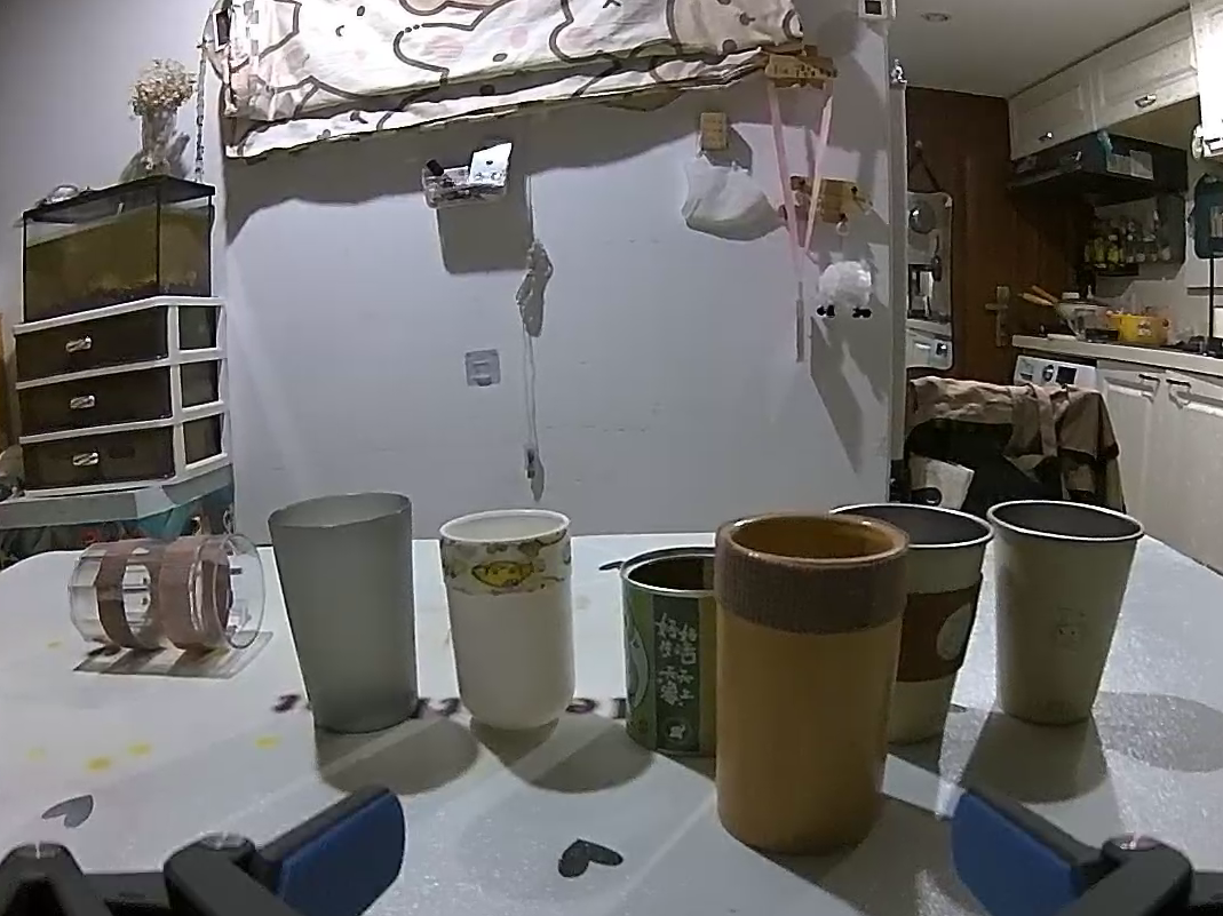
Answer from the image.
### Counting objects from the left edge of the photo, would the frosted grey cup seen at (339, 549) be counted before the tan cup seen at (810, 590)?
yes

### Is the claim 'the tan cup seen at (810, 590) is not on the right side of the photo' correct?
no

